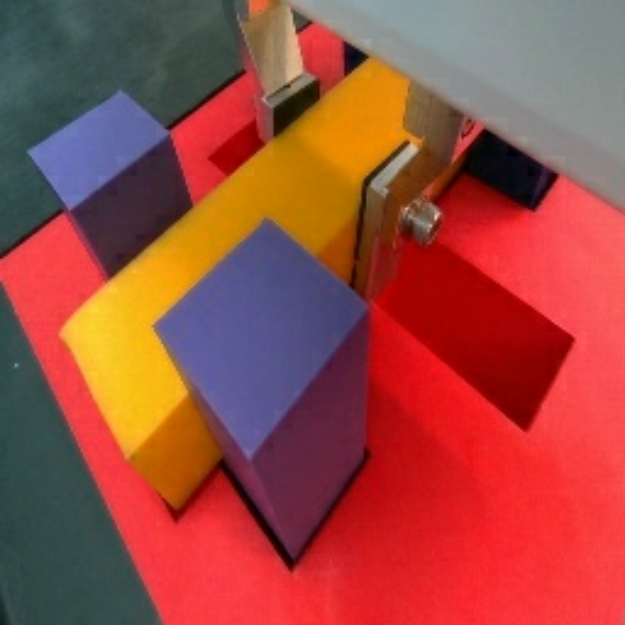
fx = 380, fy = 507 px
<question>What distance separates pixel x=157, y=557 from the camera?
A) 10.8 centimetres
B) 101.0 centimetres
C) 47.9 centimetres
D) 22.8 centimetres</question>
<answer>A</answer>
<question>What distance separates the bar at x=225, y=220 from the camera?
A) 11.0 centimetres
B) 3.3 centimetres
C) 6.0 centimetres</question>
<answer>A</answer>
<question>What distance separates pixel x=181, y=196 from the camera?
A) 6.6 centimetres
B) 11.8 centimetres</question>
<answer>B</answer>
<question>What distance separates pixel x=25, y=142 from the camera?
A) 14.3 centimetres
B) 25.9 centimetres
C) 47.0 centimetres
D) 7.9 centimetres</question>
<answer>B</answer>
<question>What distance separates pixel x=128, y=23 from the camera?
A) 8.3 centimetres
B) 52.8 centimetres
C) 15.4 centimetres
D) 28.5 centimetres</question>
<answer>D</answer>
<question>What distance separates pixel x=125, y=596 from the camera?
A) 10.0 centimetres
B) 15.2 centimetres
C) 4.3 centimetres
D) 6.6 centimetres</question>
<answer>B</answer>
